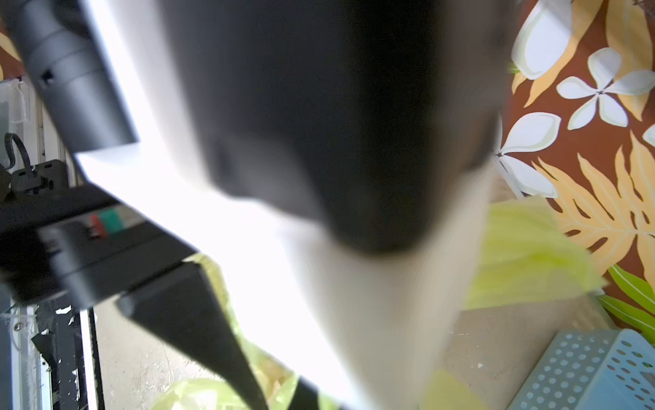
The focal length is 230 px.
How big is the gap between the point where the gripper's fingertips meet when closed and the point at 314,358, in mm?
55

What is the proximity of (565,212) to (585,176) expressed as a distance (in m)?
0.069

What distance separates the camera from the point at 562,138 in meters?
0.372

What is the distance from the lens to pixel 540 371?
1.061 ft

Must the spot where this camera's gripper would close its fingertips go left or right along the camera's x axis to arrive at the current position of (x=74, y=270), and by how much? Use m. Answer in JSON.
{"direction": "left", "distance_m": 0.066}

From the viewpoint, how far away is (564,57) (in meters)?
0.337

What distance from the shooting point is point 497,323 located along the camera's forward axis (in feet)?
1.168

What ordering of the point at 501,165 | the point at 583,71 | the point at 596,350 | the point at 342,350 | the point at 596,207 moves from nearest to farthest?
the point at 342,350
the point at 596,350
the point at 583,71
the point at 596,207
the point at 501,165

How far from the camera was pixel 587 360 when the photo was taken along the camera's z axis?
0.287 m

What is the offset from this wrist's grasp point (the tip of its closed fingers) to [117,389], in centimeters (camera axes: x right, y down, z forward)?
(-27.4, 17.5, 20.4)

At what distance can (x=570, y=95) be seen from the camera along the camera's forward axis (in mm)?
344

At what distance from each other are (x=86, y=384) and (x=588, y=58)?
30.91 inches

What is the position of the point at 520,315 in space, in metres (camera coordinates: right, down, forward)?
(0.308, 0.164, 0.362)

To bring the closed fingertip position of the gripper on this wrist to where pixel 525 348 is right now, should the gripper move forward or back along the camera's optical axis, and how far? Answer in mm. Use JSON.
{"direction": "forward", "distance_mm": 252}

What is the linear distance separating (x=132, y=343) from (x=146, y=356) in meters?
0.026

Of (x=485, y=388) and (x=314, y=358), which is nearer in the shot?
(x=314, y=358)

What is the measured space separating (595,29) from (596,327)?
410 millimetres

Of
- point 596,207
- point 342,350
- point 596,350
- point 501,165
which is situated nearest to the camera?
point 342,350

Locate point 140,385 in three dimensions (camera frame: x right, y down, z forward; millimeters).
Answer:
(-245, 222, 302)

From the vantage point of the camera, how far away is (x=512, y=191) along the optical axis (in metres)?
0.447

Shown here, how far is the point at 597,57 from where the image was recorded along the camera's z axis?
1.008 feet

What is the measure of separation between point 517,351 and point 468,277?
16.72 inches

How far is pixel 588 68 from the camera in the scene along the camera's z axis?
12.53 inches

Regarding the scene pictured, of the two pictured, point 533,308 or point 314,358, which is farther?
point 533,308

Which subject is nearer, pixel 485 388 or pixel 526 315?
pixel 485 388

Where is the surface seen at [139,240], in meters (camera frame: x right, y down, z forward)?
(-0.055, 0.010, 0.067)

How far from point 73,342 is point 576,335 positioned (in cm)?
70.3
